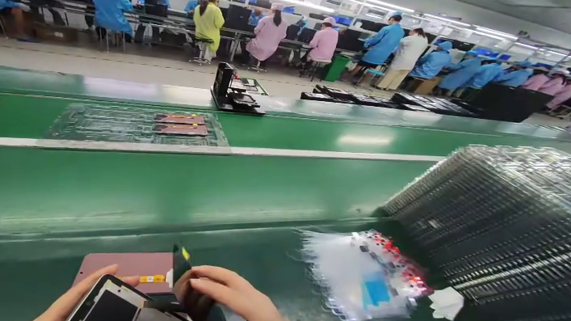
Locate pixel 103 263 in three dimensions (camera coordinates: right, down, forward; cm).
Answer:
(-27.5, 20.9, 35.3)

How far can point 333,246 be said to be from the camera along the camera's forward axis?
1.770 ft

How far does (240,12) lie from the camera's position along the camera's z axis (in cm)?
380.6

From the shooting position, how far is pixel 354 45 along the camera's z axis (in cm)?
521.3

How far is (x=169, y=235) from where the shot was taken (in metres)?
0.439

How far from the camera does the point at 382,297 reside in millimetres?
488

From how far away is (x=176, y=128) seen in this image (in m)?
0.742

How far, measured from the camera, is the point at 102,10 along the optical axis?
8.439 ft

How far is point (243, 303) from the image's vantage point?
0.796ft

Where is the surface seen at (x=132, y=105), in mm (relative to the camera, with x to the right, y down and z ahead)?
(-531, -252, 787)

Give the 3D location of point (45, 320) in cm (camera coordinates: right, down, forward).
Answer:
(-20.7, 18.5, 19.5)

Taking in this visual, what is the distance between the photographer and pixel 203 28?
3.253 meters

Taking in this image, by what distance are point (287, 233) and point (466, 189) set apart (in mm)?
360
